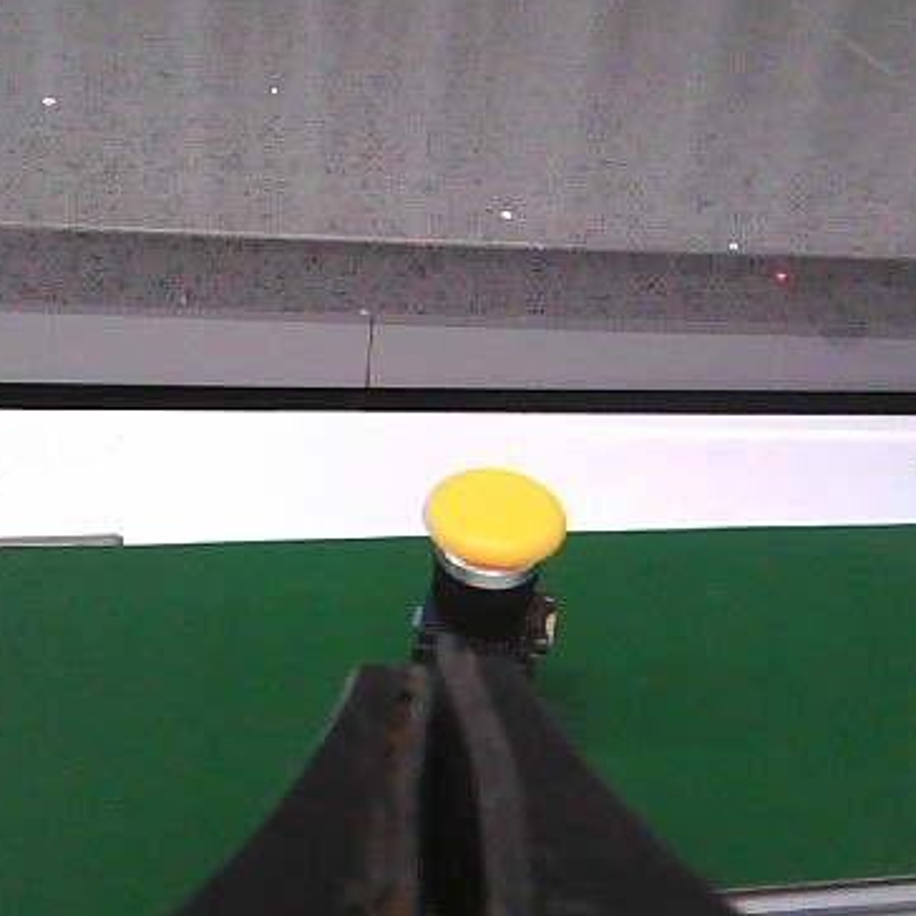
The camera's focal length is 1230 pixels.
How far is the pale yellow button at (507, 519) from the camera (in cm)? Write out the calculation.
True size ≈ 3.7 cm
Edges: (426, 519), (564, 519)
Apparent size = 564 - 426 = 138 px
Distance = focal length × true size / apparent size = 1230 × 3.7 / 138 = 33.0 cm
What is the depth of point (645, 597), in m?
0.414
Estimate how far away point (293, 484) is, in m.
0.562
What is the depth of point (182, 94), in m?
0.692
